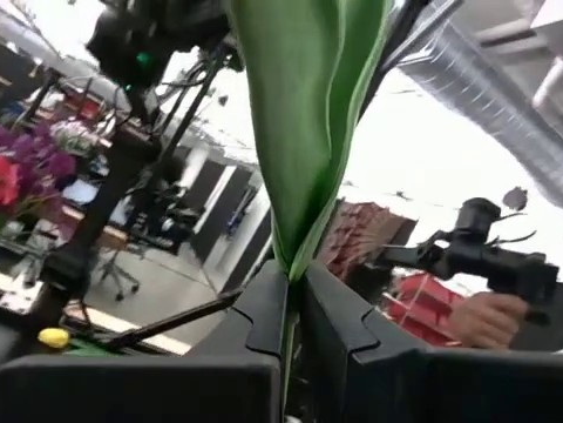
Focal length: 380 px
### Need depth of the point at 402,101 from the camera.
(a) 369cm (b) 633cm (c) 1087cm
(a)

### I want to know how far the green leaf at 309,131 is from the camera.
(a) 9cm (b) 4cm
(a)

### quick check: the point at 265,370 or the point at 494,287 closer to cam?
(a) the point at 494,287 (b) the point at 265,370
(b)

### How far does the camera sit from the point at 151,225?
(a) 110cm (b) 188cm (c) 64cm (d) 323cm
(b)

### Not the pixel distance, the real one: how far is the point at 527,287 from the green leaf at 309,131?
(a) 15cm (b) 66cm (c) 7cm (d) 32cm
(b)

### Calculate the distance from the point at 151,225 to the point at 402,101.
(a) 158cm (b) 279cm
(b)

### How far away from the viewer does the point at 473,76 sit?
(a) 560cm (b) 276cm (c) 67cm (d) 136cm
(b)

